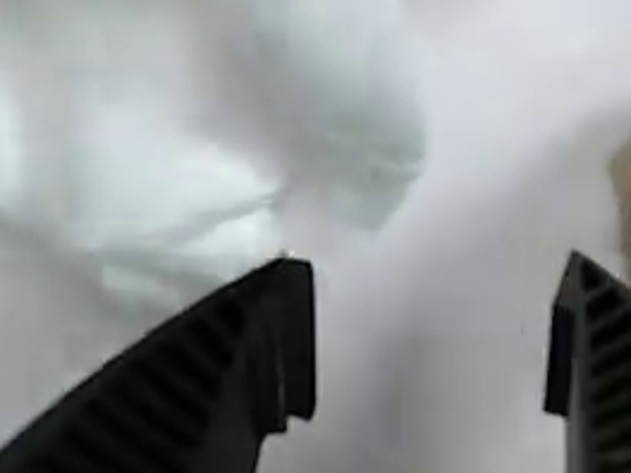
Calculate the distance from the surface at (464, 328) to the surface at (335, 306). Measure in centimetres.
Roughly 3.0 centimetres in a straight line.
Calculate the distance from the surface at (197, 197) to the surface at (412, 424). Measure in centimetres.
Roughly 7.9 centimetres in a straight line.
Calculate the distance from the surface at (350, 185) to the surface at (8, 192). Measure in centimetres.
Roughly 5.4 centimetres in a straight line.
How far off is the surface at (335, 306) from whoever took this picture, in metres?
Looks like 0.194 metres.
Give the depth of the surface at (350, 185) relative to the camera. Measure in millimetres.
Around 177 millimetres.
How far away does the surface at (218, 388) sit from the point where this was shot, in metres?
Somewhere near 0.113 metres.
